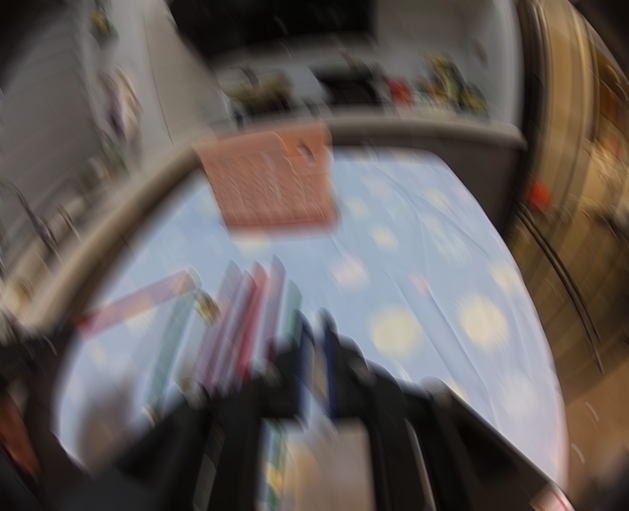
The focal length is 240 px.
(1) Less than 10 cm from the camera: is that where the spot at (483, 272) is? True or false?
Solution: False
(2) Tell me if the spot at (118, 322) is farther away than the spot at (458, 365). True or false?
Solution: True
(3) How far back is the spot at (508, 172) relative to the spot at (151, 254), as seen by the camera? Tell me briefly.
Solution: The spot at (508, 172) is farther from the camera than the spot at (151, 254) by 36.3 cm.
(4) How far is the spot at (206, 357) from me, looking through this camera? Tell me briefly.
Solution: The z-distance from the camera to the spot at (206, 357) is 22.8 cm.
